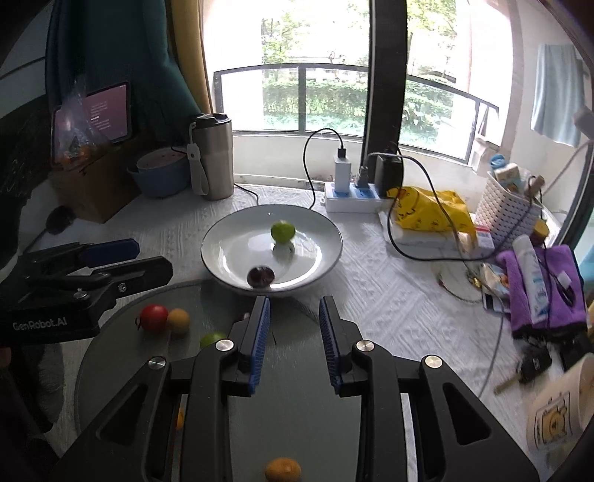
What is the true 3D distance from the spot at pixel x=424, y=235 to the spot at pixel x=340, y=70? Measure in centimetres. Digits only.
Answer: 175.3
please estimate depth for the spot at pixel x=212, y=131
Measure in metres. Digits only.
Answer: 0.338
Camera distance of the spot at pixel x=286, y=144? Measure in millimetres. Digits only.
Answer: 1795
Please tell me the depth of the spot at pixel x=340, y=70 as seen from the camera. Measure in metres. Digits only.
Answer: 1.404
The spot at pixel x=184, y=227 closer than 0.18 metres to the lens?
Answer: no
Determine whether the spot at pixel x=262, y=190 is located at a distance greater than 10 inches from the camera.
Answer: yes
